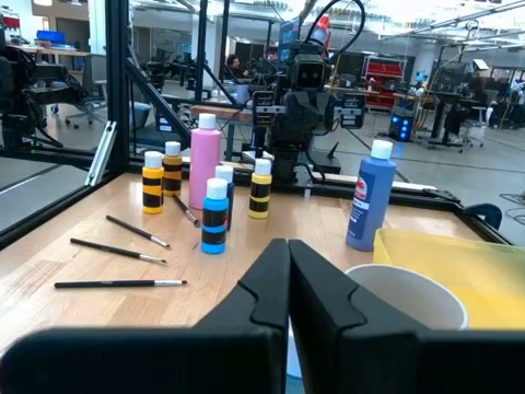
If a gripper meant to grasp the leftmost of the white cap at (216, 184) or the blue bottle at (378, 167) in the image slipped onto the other one, which did it end up grasping?
Answer: the blue bottle
If the gripper drifted off the blue bottle at (378, 167) and ended up over the white cap at (216, 184), which way did it drift, left or right?
Answer: left
